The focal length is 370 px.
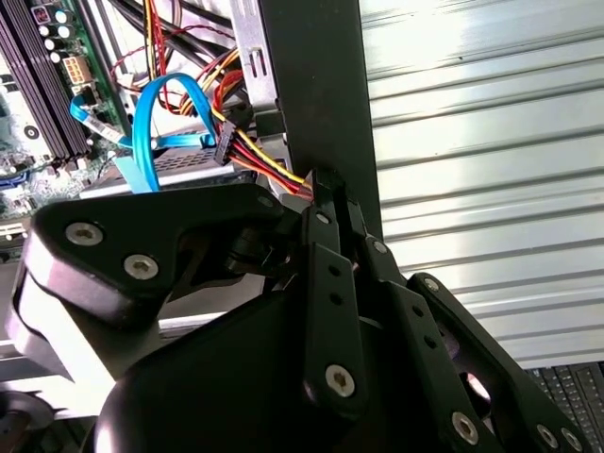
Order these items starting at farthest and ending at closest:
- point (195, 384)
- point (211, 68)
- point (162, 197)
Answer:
point (211, 68) → point (162, 197) → point (195, 384)

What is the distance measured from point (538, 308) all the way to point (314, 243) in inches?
16.76

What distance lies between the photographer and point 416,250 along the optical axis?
387 millimetres

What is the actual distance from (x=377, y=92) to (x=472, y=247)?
19.0 centimetres

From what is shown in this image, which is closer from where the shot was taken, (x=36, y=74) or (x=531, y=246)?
(x=36, y=74)

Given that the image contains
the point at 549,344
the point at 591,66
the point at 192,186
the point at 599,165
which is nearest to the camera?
the point at 192,186

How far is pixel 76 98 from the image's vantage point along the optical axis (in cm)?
27.3

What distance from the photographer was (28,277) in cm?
6.8

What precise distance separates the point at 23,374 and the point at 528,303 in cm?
46.8

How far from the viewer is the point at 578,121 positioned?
12.63 inches

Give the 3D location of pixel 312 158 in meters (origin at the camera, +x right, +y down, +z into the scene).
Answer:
(0.005, -0.029, 0.162)

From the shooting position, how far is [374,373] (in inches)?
3.10

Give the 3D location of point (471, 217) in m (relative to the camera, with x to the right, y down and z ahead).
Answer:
(0.169, -0.007, 0.368)

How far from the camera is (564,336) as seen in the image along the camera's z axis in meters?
0.438

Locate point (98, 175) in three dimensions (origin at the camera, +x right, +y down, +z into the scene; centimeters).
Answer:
(-18.1, -4.5, 33.2)

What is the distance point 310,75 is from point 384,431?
12.5cm

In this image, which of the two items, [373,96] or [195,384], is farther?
[373,96]

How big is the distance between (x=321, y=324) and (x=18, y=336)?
0.061 meters

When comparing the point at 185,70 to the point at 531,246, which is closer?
the point at 185,70

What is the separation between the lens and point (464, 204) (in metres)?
0.362

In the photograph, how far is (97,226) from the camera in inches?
2.94

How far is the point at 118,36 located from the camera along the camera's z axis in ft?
0.952

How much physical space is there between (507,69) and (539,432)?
306 mm
